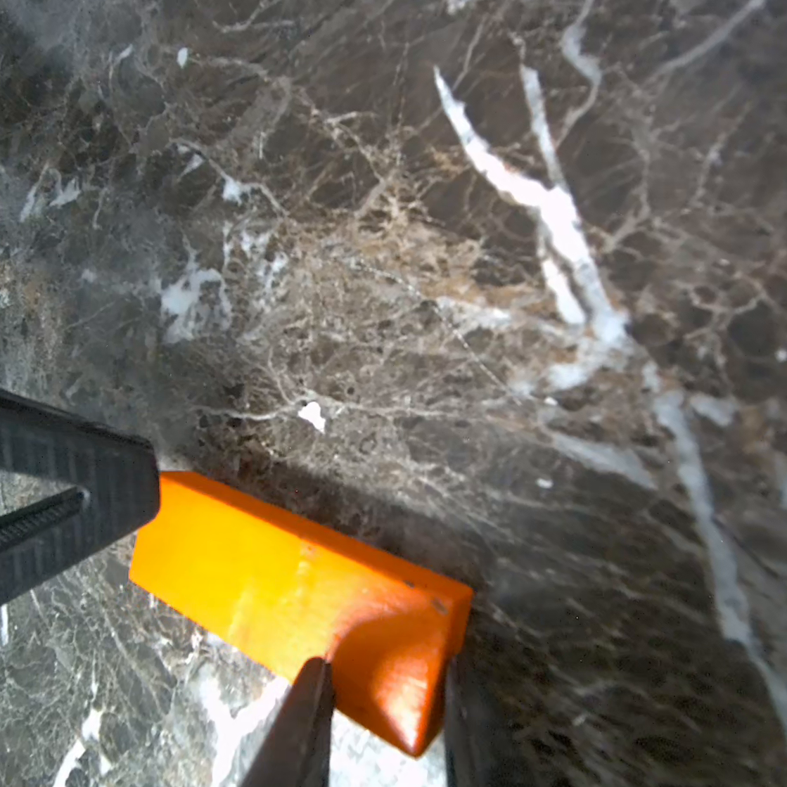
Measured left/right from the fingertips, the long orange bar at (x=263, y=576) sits 2.7 centimetres left.
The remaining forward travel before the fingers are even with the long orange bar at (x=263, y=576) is 1.7 centimetres.
